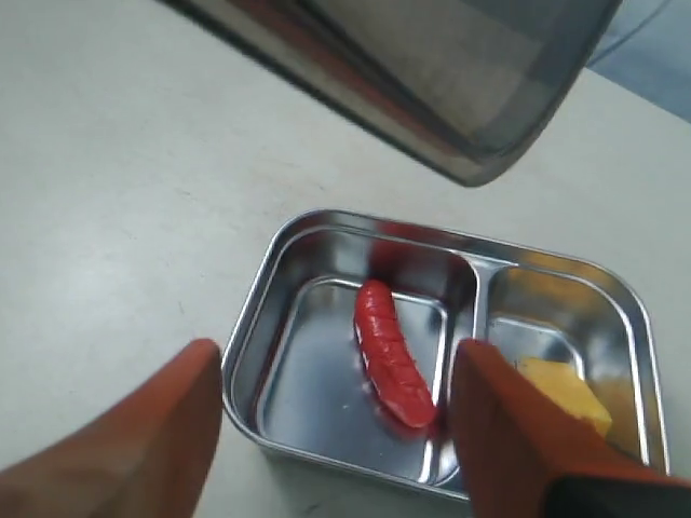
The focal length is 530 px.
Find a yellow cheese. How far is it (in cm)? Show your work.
Position in the image: (555, 378)
Endpoints: (530, 358), (611, 423)
Size in the image = √((611 - 530)² + (423 - 358)²) = 104 px
Actual size ≈ 6.1 cm
Depth = focal length × actual size / size in the image = 530 × 6.1 / 104 = 31.1 cm
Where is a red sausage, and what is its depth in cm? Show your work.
Position in the image: (402, 389)
Endpoints: (362, 289), (415, 428)
Size in the image = √((415 - 362)² + (428 - 289)²) = 149 px
Actual size ≈ 9.0 cm
Depth = focal length × actual size / size in the image = 530 × 9.0 / 149 = 32.0 cm
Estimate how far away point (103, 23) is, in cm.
55.3
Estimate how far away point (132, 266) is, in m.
0.379
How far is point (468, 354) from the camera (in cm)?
10.8
